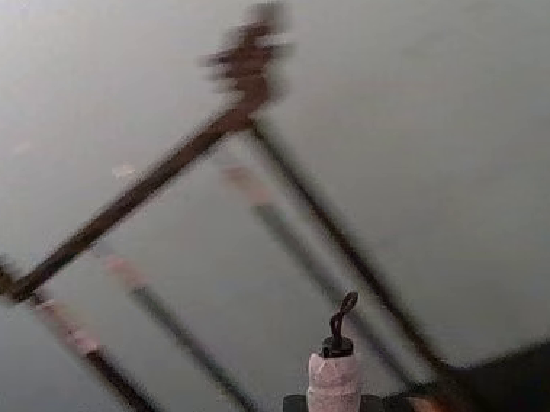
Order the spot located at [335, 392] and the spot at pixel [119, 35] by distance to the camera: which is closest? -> the spot located at [335, 392]
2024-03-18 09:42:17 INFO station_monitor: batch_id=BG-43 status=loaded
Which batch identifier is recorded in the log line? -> The batch identifier recorded in the log line is BG-43.
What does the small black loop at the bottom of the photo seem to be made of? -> The small black loop seems to be made of cord.
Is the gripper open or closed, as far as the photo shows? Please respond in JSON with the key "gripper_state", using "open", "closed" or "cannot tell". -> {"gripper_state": "cannot tell"}
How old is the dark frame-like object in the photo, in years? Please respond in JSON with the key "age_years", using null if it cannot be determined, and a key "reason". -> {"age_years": null, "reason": "The age of the object cannot be determined from the photo."}
